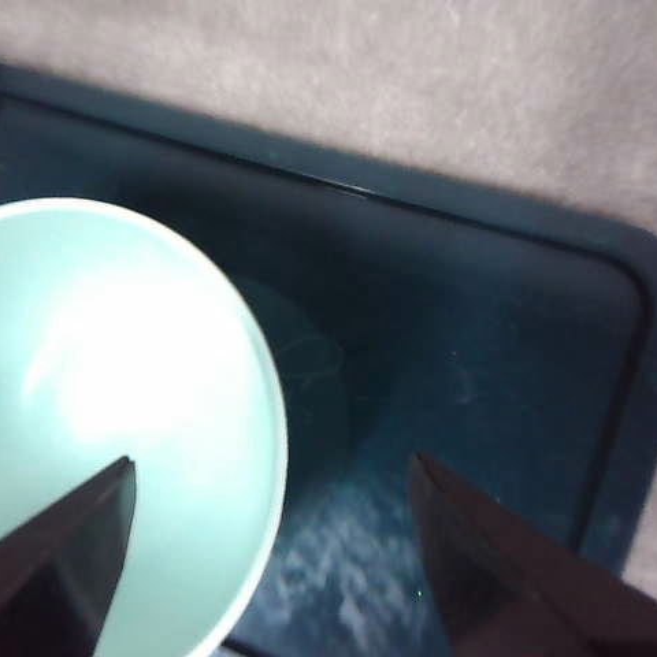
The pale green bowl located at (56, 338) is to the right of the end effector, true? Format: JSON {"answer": false}
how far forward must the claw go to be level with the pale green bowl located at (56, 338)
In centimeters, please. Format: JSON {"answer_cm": 7.8}
